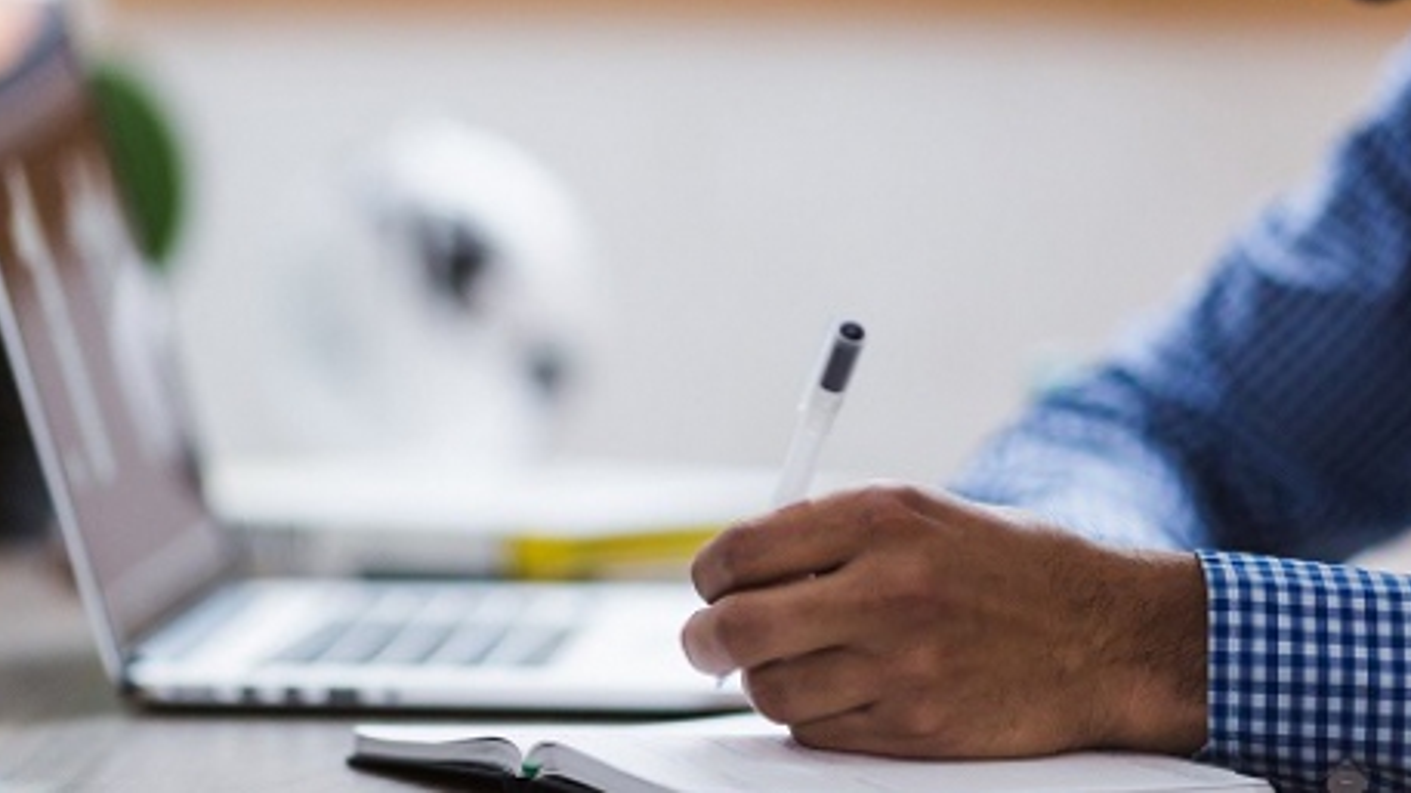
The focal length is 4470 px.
* **the laptop screen at [72, 297] to the laptop at [155, 461] straight line (meters):** 0.1
* **Euclidean the laptop keyboard at [439, 627]–pixel [869, 578] (meters):** 0.3
* **the laptop depth from viewpoint (meters):** 1.5
* **the laptop keyboard distance from viewpoint (meters):** 1.5
* **the laptop screen depth (from camera) (meters):** 1.5
* **est. distance pixel [483, 316] to pixel [1285, 313] (meters):** 0.5
* **sensor-to-pixel [1285, 313] distance (meters):** 1.7
